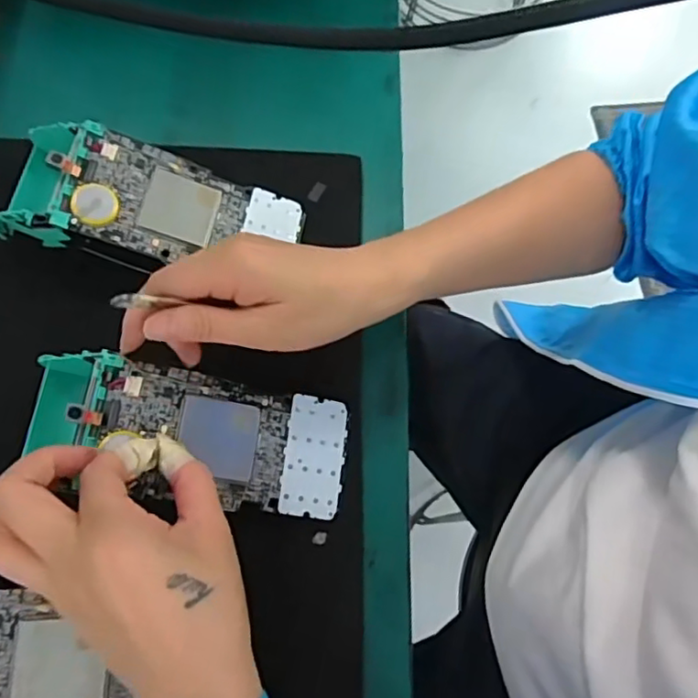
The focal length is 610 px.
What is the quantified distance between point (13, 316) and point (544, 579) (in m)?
0.37

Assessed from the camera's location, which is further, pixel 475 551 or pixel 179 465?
pixel 475 551

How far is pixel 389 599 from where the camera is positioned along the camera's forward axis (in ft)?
1.09

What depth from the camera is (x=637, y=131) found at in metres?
0.35

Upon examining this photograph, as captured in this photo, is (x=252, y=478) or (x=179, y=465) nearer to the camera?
(x=179, y=465)

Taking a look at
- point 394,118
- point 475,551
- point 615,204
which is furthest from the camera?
point 475,551

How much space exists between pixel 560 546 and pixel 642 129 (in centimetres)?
25.6

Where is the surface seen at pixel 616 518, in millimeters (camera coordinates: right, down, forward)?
(149, 95, 342)

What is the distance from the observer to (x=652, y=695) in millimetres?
266

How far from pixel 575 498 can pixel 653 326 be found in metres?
0.12

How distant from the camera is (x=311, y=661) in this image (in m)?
0.31

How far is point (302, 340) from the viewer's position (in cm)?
30.2

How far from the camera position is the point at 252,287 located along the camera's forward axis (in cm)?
28.7

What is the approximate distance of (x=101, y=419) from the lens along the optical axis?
0.30m

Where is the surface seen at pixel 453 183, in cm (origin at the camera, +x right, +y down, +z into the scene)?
(26.2, -41.3, 152.6)

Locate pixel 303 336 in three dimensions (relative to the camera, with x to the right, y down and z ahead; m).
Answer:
(-0.022, -0.006, 0.301)

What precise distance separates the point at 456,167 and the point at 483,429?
1.02m

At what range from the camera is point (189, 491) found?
27.7 cm

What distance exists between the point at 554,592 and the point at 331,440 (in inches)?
6.65

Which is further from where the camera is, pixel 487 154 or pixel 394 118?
pixel 487 154

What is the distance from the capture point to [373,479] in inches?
13.65

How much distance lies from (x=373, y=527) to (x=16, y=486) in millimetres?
181

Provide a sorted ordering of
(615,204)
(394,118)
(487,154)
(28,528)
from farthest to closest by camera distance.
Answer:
(487,154) → (394,118) → (615,204) → (28,528)
